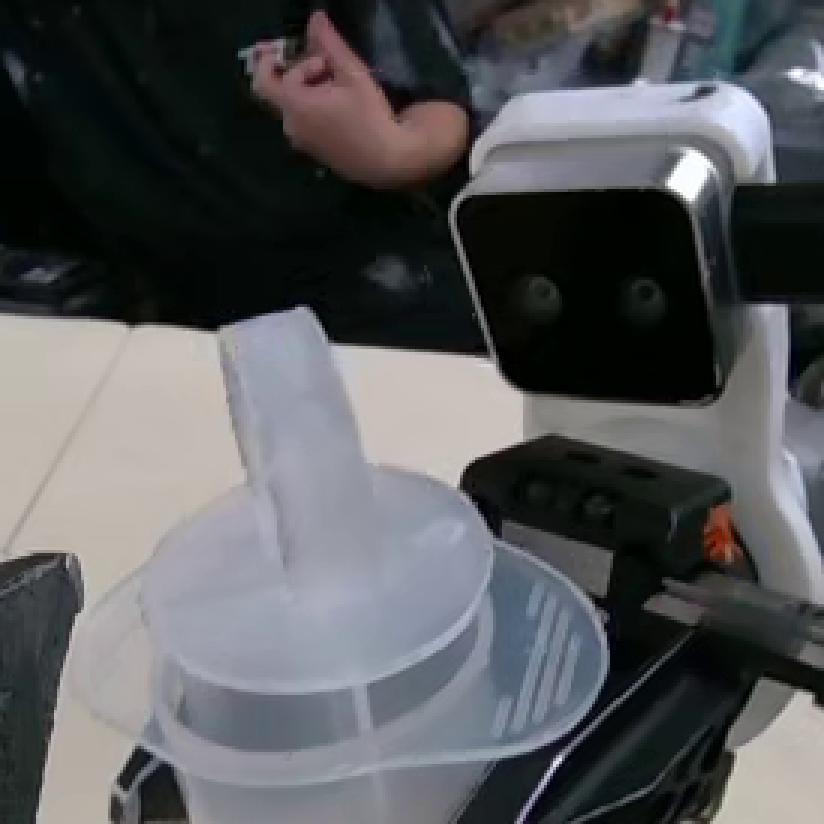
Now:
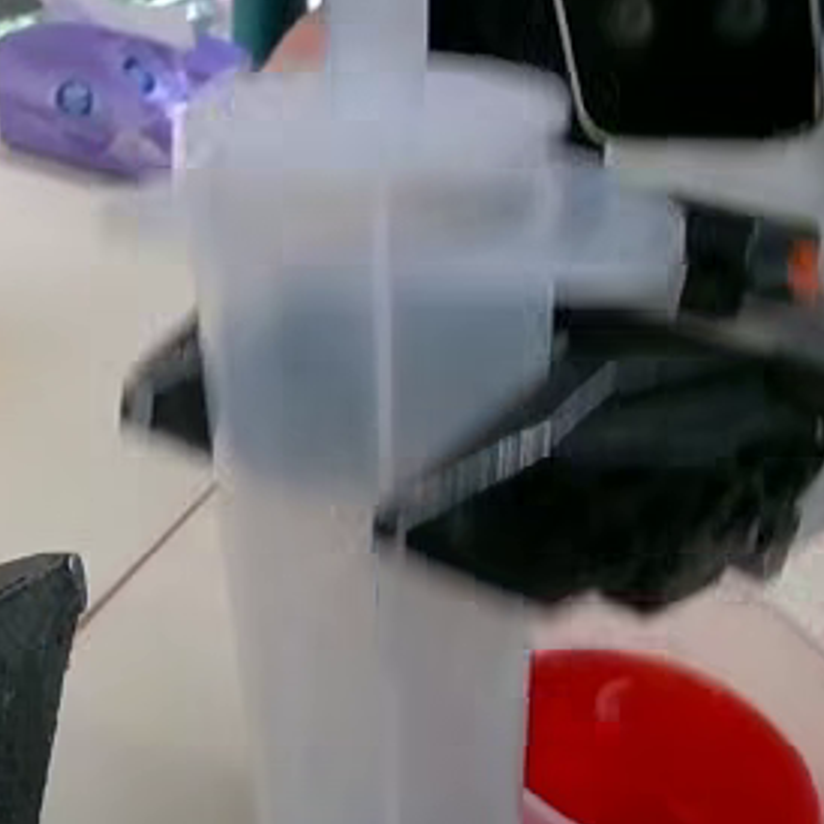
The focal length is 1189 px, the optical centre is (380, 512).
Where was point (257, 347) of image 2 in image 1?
moved
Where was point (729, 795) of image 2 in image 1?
out of view
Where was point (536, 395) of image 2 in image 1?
moved
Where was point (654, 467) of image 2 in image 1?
moved
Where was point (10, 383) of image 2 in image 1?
out of view
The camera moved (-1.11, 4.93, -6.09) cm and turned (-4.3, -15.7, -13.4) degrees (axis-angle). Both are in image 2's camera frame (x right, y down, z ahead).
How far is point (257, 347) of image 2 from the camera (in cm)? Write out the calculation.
In image 1: it moved, so can't triangulate
Estimated depth ≈ 11.7 cm
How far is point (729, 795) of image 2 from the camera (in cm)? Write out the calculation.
In image 1: out of view, so can't triangulate
Estimated depth ≈ 27.4 cm
